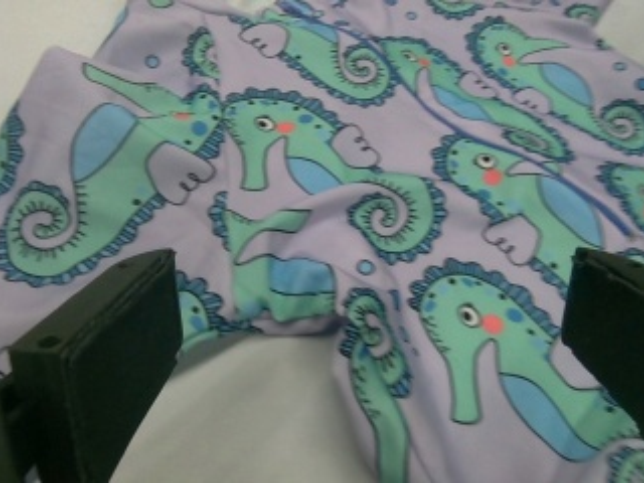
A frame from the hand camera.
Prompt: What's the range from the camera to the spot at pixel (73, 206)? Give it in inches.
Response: It's about 6.2 inches away.

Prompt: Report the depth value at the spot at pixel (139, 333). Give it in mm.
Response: The camera is 74 millimetres from the spot at pixel (139, 333).

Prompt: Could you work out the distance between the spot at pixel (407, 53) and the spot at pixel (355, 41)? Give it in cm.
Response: approx 3.1 centimetres

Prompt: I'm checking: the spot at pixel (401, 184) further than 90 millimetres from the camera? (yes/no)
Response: yes

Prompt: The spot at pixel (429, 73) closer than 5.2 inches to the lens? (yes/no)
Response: no

